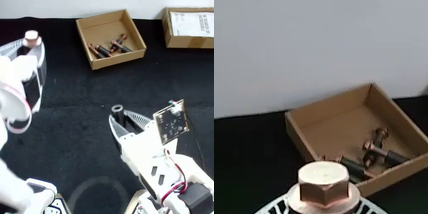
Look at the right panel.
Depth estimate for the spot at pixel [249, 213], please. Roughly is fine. 450 millimetres
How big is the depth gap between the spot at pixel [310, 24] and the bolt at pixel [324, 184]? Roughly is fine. 393 millimetres
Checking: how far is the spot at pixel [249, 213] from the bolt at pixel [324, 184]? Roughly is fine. 362 millimetres
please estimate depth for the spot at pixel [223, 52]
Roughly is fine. 515 millimetres
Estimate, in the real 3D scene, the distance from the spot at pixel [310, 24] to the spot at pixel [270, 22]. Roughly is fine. 50 millimetres
